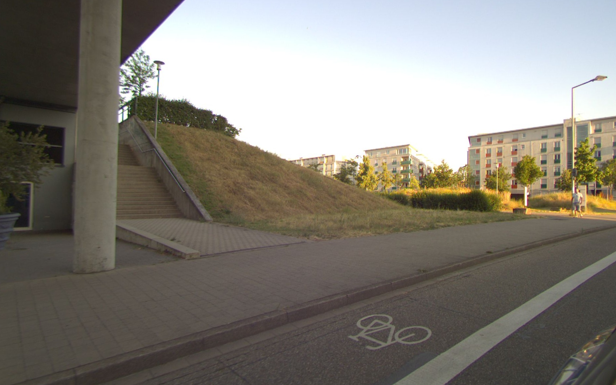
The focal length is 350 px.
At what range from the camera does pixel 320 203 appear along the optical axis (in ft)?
63.8

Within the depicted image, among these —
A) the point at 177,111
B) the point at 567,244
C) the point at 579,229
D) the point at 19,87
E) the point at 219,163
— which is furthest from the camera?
the point at 177,111

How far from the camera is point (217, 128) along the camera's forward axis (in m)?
25.0

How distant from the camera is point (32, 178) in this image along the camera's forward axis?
806cm

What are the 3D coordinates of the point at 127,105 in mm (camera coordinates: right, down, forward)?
(-11260, -5199, 21311)

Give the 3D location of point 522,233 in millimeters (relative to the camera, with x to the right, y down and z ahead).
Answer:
(7002, 1278, 11463)

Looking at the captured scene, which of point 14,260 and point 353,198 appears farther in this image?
point 353,198

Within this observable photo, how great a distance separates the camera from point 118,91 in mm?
5855

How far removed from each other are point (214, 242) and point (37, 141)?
4618 millimetres

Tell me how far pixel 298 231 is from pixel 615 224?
1563 cm

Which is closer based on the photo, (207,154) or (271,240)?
(271,240)

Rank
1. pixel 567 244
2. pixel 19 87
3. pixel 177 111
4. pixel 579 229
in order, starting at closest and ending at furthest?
pixel 567 244 < pixel 579 229 < pixel 19 87 < pixel 177 111

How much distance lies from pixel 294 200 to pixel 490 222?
9.11 meters

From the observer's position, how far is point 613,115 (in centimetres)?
7426

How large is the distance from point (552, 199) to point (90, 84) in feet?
156

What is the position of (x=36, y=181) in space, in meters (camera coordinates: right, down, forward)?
(-6.46, -0.25, 8.13)

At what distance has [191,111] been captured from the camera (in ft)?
76.8

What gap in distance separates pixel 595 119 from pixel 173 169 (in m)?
93.4

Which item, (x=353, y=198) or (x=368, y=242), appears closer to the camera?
(x=368, y=242)

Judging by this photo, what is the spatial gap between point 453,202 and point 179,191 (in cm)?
2052

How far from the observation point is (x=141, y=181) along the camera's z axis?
619 inches

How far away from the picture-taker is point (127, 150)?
66.8 feet

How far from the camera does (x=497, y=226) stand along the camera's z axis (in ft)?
45.0
